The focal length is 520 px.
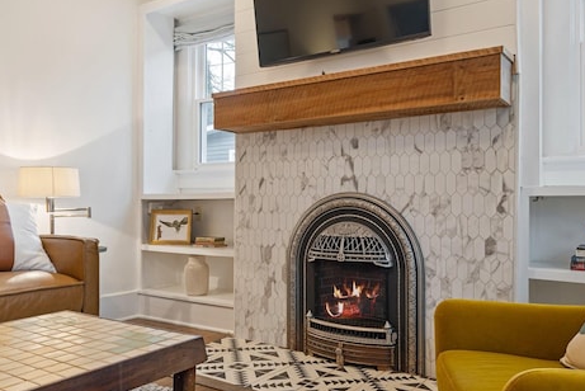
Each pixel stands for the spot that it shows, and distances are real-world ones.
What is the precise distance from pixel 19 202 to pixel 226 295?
4.90 ft

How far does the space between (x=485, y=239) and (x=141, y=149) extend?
2.72 metres

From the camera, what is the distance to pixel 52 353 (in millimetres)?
1379

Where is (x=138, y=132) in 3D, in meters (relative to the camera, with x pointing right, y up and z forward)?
(-1.21, 0.49, 4.11)

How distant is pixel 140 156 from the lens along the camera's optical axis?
4096 mm

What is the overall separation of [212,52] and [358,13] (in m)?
1.92

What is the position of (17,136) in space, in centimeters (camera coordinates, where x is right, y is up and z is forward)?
(-176, 38, 335)

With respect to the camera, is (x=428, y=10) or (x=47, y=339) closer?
(x=47, y=339)

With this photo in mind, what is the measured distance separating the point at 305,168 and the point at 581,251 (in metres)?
1.47

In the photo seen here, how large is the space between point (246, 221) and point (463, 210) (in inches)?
52.7

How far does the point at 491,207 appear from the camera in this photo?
7.98ft

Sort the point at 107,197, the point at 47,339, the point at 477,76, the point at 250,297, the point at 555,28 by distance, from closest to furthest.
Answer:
the point at 47,339
the point at 477,76
the point at 555,28
the point at 250,297
the point at 107,197

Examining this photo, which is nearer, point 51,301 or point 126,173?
point 51,301

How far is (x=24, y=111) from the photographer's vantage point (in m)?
3.39

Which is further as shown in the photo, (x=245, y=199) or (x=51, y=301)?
(x=245, y=199)

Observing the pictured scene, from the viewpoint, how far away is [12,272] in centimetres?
265

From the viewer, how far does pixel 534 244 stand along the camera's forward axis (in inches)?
105

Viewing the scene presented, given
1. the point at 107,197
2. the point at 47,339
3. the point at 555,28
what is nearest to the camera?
the point at 47,339

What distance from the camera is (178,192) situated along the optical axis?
434 cm

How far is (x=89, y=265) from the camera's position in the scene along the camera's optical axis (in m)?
2.74

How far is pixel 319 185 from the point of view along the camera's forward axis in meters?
2.96

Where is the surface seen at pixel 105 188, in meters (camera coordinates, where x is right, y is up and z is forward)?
(-1.38, 0.05, 3.87)

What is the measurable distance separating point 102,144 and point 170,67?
0.90 m
